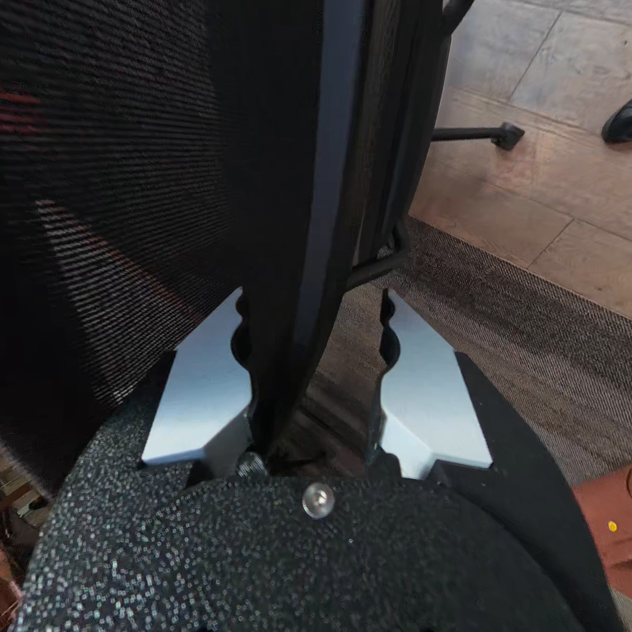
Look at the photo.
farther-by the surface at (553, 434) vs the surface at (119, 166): 35.4 inches
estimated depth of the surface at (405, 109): 16.4 inches
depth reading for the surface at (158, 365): 3.3 inches
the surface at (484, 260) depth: 33.9 inches
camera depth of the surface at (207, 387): 3.0 inches
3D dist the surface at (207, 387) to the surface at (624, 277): 42.1 inches
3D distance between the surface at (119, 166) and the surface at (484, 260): 38.9 inches
